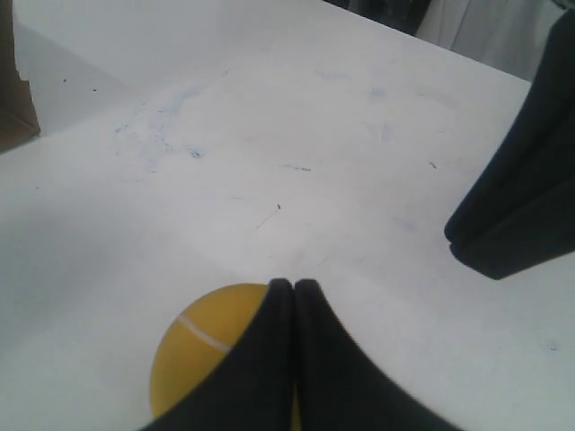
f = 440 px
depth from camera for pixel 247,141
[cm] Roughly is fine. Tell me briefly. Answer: The depth is 27 centimetres.
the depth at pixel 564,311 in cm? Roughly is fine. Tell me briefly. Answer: Approximately 22 centimetres.
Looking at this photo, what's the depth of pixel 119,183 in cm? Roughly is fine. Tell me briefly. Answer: It's roughly 22 centimetres from the lens.
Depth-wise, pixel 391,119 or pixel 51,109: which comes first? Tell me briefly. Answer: That would be pixel 51,109.
